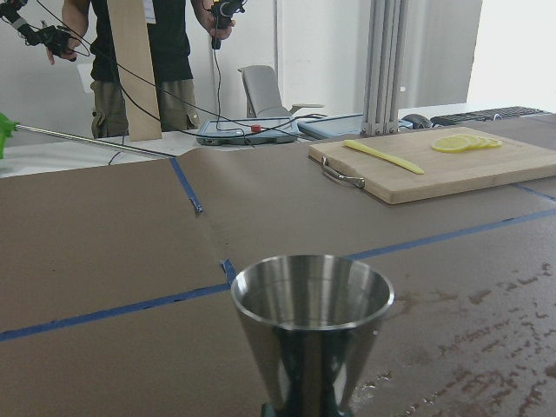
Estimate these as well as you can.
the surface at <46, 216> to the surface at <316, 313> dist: 40.2 cm
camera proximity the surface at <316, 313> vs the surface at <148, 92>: the surface at <316, 313>
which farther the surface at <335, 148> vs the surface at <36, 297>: the surface at <335, 148>
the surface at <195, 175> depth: 59.2 cm
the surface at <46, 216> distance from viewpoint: 46.8 cm
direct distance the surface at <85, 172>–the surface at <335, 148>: 38.9 cm
